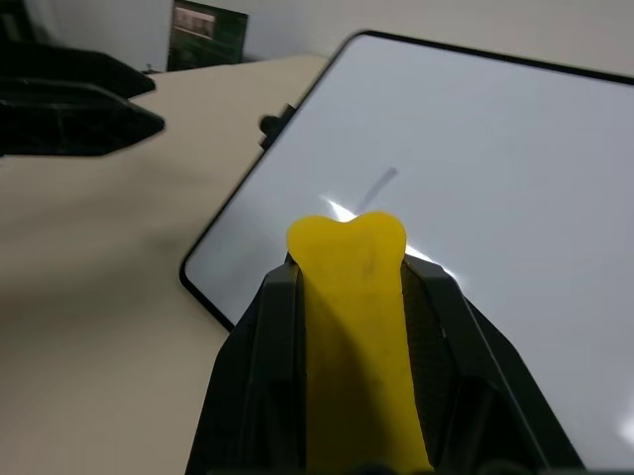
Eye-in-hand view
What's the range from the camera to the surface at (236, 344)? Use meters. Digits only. 0.069
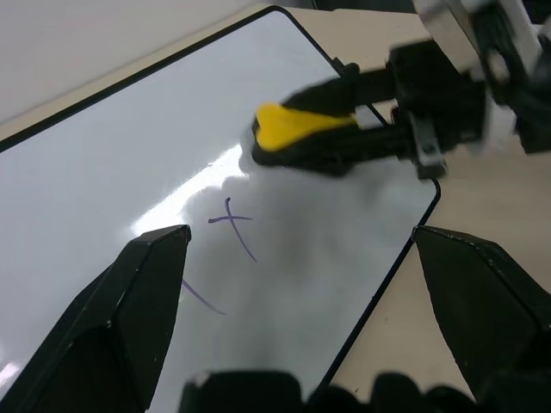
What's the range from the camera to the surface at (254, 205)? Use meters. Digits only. 0.200
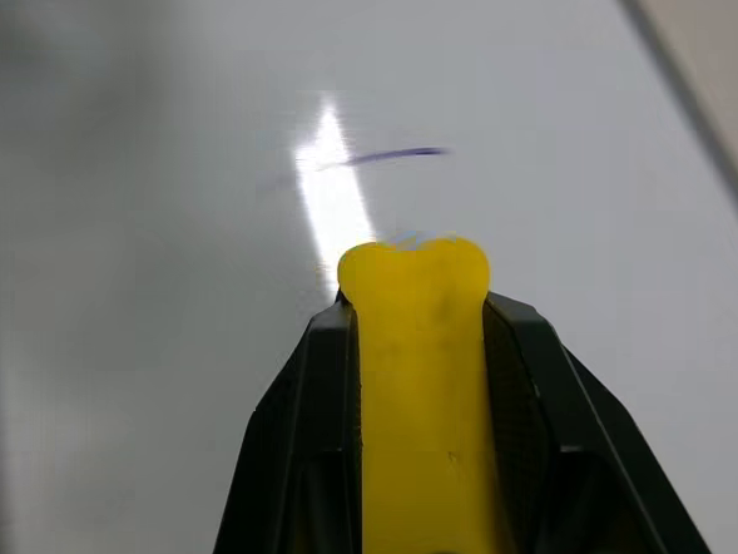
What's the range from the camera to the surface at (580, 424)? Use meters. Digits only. 0.064
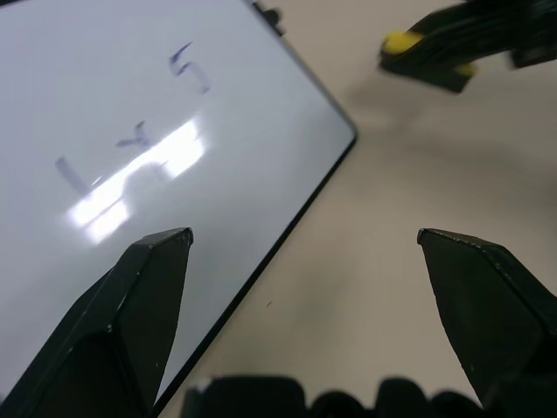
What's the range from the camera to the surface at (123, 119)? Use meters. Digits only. 0.195
